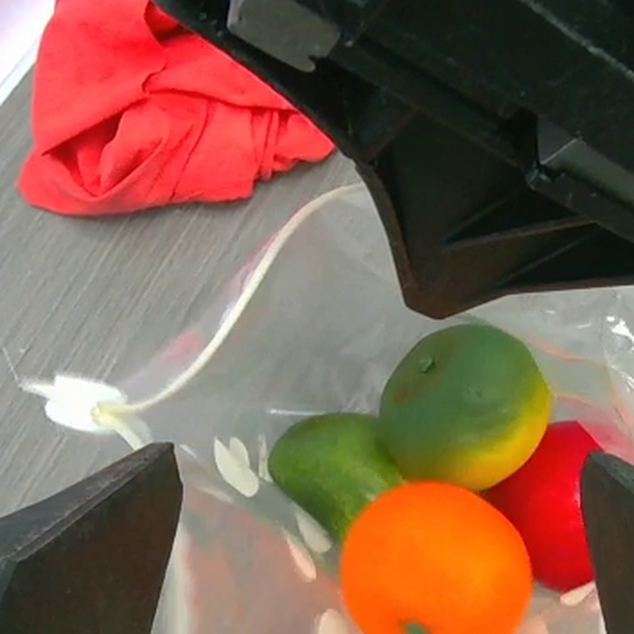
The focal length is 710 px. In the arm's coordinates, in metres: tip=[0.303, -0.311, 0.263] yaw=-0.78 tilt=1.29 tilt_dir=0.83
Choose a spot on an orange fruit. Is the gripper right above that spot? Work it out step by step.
Orange fruit: at (433, 563)
Spot straight below the gripper: (429, 556)
Offset right in the image ≈ 0.002 m
Offset up in the image ≈ -0.002 m
Image right, in the arm's axes = (cos(yaw), sin(yaw)) = (cos(-0.78), sin(-0.78)) = (0.711, -0.703)
Image up, in the arm's axes = (-sin(yaw), cos(yaw)) = (0.703, 0.711)
Move = offset right × image right + offset up × image up = 0.002 × (0.711, -0.703) + (-0.002) × (0.703, 0.711) = (0.000, -0.003) m
Target = tip + move = (0.303, -0.311) + (0.000, -0.003) = (0.303, -0.314) m
Length of the move = √(0.000² + (-0.003)²) = 0.003 m
Lined up (within 0.02 m)? 0.003 < 0.02, so yes
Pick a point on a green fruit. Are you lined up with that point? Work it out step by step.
Green fruit: at (329, 464)
Spot straight below the gripper: (429, 556)
Offset right in the image ≈ -0.048 m
Offset up in the image ≈ 0.048 m
Image right, in the arm's axes = (cos(yaw), sin(yaw)) = (cos(-0.78), sin(-0.78)) = (0.711, -0.703)
Image up, in the arm's axes = (-sin(yaw), cos(yaw)) = (0.703, 0.711)
Move = offset right × image right + offset up × image up = -0.048 × (0.711, -0.703) + 0.048 × (0.703, 0.711) = (0.000, 0.068) m
Target = tip + move = (0.303, -0.311) + (0.000, 0.068) = (0.303, -0.243) m
Length of the move = √(0.000² + 0.068²) = 0.068 m
Lined up (within 0.02 m)? 0.068 ≥ 0.02, so no
